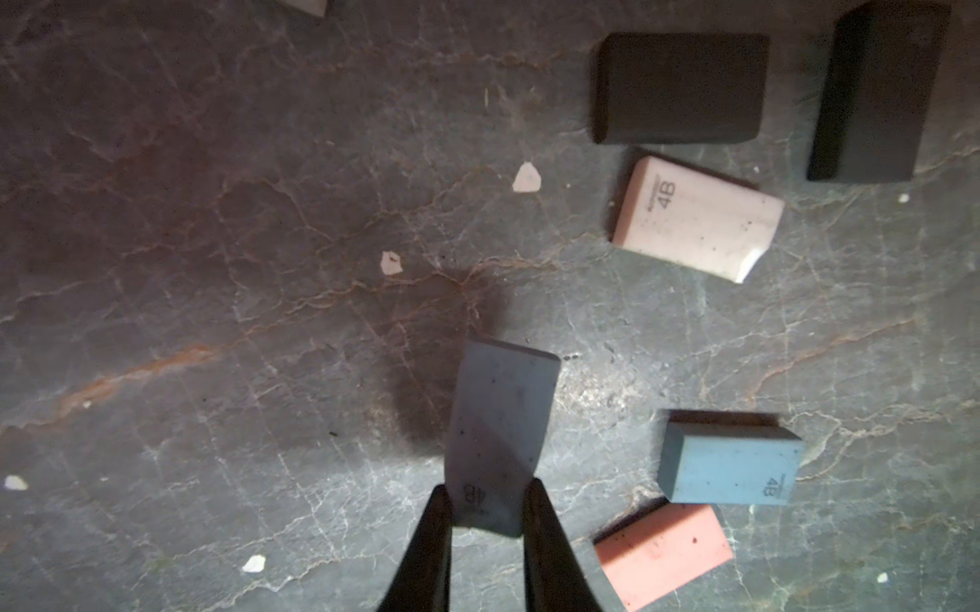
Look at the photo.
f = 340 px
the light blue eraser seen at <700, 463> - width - 26 mm.
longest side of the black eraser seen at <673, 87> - 46 mm.
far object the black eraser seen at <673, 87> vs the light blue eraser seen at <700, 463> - The light blue eraser.
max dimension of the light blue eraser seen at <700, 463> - 46 mm.
